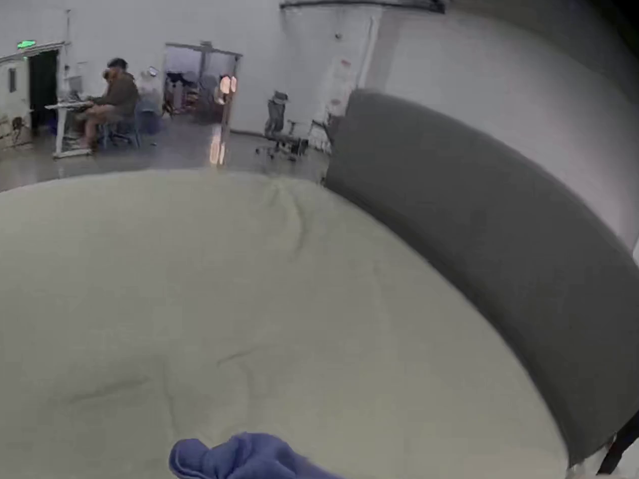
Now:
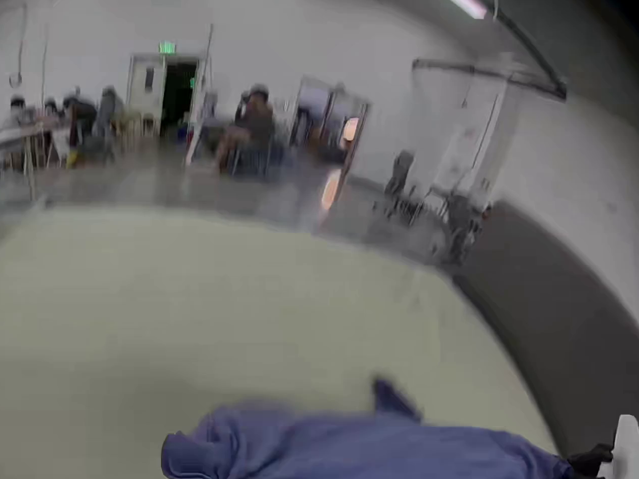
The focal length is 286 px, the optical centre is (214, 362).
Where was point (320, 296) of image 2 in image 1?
[150, 211]
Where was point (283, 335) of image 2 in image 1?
[99, 249]
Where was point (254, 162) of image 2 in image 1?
[127, 135]
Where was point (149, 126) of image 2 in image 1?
[18, 127]
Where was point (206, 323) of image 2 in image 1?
[21, 262]
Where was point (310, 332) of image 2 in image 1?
[131, 240]
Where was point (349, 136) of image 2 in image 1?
[225, 90]
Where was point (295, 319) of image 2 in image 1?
[116, 234]
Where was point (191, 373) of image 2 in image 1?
out of view
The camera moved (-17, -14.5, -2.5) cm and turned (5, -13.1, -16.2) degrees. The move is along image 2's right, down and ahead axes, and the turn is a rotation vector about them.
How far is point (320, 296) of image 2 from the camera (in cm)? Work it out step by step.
Same point in image 1: (150, 211)
Lens distortion: too large to triangulate
Depth by eye ≈ 66.0 cm
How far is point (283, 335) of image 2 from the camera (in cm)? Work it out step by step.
Same point in image 1: (99, 249)
Lens distortion: too large to triangulate
Depth by eye ≈ 53.9 cm
